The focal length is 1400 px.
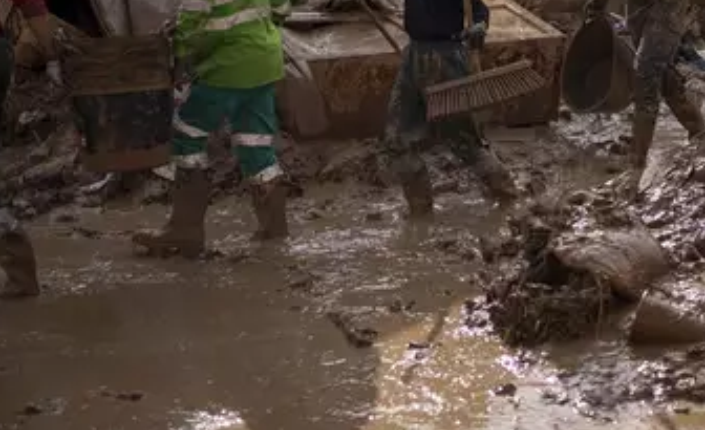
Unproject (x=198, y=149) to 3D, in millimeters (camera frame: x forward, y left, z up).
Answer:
(6579, 716, 305)

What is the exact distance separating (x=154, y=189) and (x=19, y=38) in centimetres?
166

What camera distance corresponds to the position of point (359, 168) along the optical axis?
8.05 m

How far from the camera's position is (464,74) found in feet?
23.1

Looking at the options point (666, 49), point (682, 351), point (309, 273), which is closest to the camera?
point (682, 351)

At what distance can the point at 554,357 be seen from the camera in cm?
498

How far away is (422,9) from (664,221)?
1.68 meters

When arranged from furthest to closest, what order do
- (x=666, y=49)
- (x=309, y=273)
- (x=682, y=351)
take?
1. (x=666, y=49)
2. (x=309, y=273)
3. (x=682, y=351)

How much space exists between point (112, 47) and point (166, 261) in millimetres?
1015

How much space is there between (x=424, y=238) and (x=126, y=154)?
1479 mm

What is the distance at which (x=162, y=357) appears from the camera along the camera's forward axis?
17.1 feet

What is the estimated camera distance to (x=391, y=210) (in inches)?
290

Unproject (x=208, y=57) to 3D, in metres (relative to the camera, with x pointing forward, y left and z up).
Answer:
(6.41, 0.65, 0.72)

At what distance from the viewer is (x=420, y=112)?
7.15m

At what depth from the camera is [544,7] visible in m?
11.2

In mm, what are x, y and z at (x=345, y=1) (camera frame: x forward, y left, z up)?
(8826, 47, 1355)

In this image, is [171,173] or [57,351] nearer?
[57,351]

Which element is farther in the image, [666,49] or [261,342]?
[666,49]

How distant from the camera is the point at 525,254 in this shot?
575cm

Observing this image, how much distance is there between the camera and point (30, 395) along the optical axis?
16.0 ft

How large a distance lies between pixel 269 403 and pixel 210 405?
192 millimetres

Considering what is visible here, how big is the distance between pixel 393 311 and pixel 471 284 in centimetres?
50

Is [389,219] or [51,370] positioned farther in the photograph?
[389,219]
